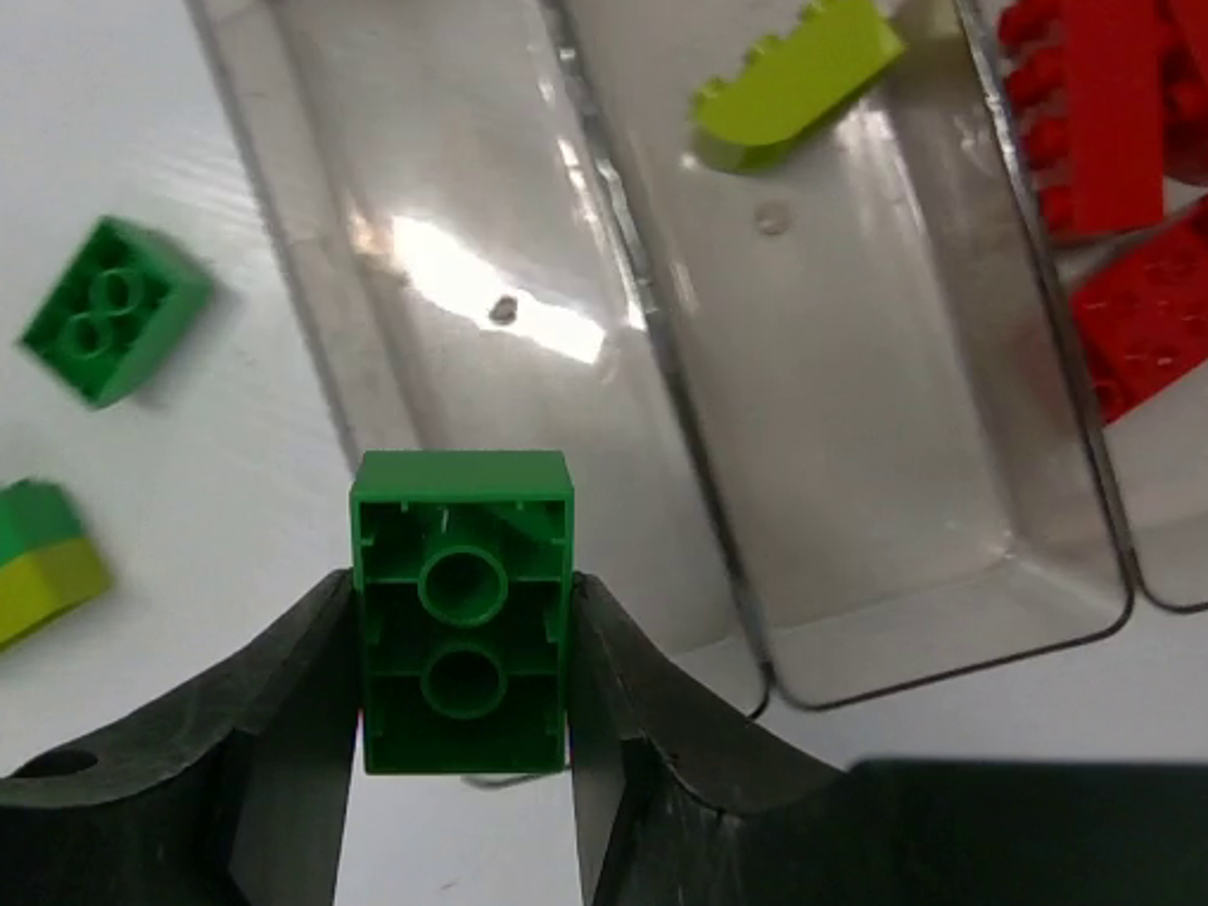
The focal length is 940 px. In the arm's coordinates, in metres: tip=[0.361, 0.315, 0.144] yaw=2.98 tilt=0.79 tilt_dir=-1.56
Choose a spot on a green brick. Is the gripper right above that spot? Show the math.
Green brick: at (461, 506)
Where the gripper would land: (463, 594)
Gap right in the picture ~ 0.002 m
Gap up in the picture ~ 0.015 m
Picture right, in the arm's axes = (cos(yaw), sin(yaw)) = (cos(2.98), sin(2.98)) = (-0.987, 0.161)
Picture up, in the arm's axes = (-sin(yaw), cos(yaw)) = (-0.161, -0.987)
Move = gap right * picture right + gap up * picture up = 0.002 * (-0.987, 0.161) + 0.015 * (-0.161, -0.987) = (-0.004, -0.014) m
New position = tip + move = (0.361, 0.315) + (-0.004, -0.014) = (0.357, 0.301) m
Length of the move = sqrt((-0.004)**2 + (-0.014)**2) = 0.015 m
Lined up (within 0.02 m)? 0.015 < 0.02, so yes
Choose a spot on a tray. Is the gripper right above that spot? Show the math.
Tray: at (435, 198)
Where the gripper would land: (463, 594)
Gap right in the picture ~ -0.036 m
Gap up in the picture ~ 0.087 m
Picture right, in the arm's axes = (cos(yaw), sin(yaw)) = (cos(2.98), sin(2.98)) = (-0.987, 0.161)
Picture up, in the arm's axes = (-sin(yaw), cos(yaw)) = (-0.161, -0.987)
Move = gap right * picture right + gap up * picture up = -0.036 * (-0.987, 0.161) + 0.087 * (-0.161, -0.987) = (0.022, -0.092) m
New position = tip + move = (0.361, 0.315) + (0.022, -0.092) = (0.383, 0.223) m
Length of the move = sqrt(0.022**2 + (-0.092)**2) = 0.095 m
Lined up (within 0.02 m)? 0.095 >= 0.02, so no
